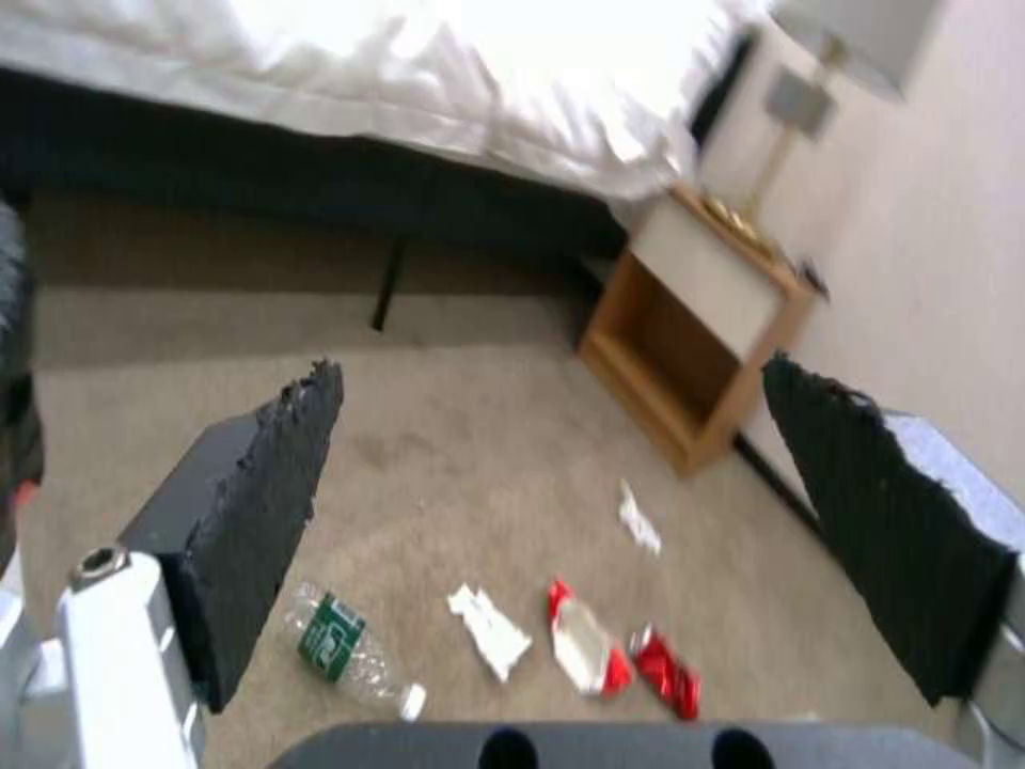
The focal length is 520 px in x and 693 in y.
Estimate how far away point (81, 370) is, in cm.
69.5
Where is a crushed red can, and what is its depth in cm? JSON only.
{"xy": [667, 672], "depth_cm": 80.0}
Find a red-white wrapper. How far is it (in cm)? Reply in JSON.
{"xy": [584, 647], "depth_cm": 75.6}
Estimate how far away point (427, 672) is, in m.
0.65
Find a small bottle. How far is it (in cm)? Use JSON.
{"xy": [343, 647], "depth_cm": 56.2}
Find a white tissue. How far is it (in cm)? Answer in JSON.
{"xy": [489, 631], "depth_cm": 72.0}
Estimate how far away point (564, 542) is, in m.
0.95
